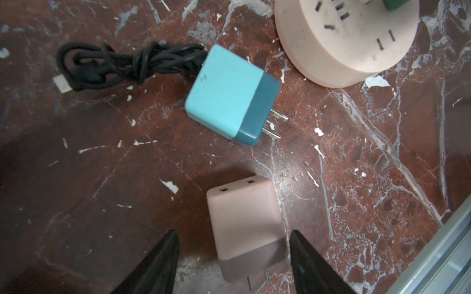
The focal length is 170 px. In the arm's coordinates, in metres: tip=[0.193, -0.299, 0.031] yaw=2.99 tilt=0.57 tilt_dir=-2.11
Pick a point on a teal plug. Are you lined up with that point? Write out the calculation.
Teal plug: at (233, 94)
Going straight down, the gripper lands at: (234, 239)
Error right in the picture ~ -0.002 m
Error up in the picture ~ 0.078 m
Picture right, in the arm's axes = (cos(yaw), sin(yaw)) = (cos(2.99), sin(2.99)) = (-0.989, 0.151)
Picture up, in the arm's axes = (-sin(yaw), cos(yaw)) = (-0.151, -0.989)
Move = error right * picture right + error up * picture up = -0.002 * (-0.989, 0.151) + 0.078 * (-0.151, -0.989) = (-0.010, -0.077) m
New position = tip + move = (0.193, -0.299) + (-0.010, -0.077) = (0.183, -0.376) m
Distance to move = sqrt((-0.010)**2 + (-0.077)**2) = 0.078 m
Lined up (within 0.02 m)? 0.078 >= 0.02, so no
